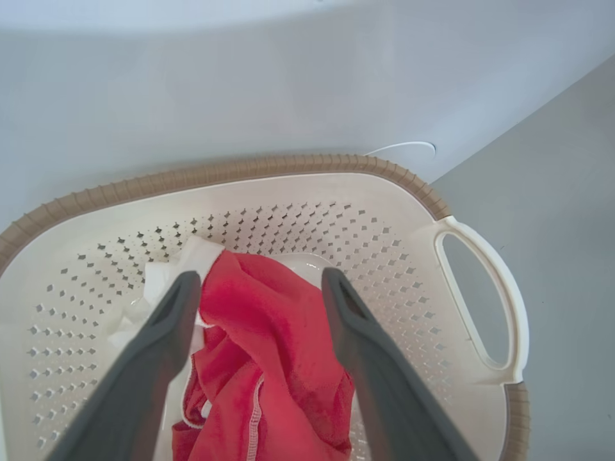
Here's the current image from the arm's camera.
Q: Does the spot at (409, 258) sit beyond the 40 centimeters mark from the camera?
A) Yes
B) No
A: B
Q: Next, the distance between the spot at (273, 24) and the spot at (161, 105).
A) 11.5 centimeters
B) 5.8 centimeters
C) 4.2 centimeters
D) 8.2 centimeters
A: B
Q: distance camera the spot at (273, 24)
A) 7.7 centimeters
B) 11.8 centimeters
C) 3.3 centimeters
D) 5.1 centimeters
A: B
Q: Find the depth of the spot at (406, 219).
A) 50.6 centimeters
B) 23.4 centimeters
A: B
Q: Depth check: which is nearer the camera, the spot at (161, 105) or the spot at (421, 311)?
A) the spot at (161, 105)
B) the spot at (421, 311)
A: A
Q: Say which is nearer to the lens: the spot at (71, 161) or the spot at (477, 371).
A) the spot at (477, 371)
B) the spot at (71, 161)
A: B
